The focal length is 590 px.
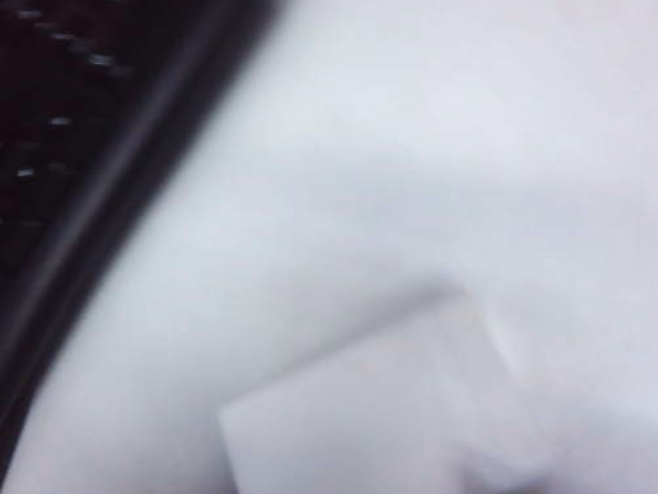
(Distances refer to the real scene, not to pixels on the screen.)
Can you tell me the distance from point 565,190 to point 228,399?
11.6 centimetres

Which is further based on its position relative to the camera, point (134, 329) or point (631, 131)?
point (134, 329)

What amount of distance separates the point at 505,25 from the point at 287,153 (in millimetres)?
80

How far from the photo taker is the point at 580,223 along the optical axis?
0.161m

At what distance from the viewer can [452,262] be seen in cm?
17.0

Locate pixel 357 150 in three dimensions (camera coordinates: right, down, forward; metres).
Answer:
(0.009, -0.031, 0.194)

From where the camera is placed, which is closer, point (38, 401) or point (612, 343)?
point (612, 343)

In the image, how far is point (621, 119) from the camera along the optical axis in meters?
0.166

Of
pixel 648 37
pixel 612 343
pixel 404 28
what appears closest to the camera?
pixel 612 343

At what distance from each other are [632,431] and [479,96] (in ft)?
0.339

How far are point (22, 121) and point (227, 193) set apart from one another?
0.072 metres

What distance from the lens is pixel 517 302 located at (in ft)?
0.525

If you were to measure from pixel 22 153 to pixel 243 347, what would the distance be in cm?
9.8

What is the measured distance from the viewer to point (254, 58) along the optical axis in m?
0.223

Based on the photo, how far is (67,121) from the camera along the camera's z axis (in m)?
0.199

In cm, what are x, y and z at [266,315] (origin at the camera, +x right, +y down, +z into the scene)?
(-2.0, 2.1, 18.6)

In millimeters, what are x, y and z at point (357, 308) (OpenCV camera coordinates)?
(8, 18, 176)

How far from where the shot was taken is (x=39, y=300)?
189 mm

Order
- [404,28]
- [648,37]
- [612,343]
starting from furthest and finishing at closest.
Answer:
[404,28] → [648,37] → [612,343]

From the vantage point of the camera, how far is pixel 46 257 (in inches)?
7.47

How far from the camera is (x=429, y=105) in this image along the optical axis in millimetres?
190
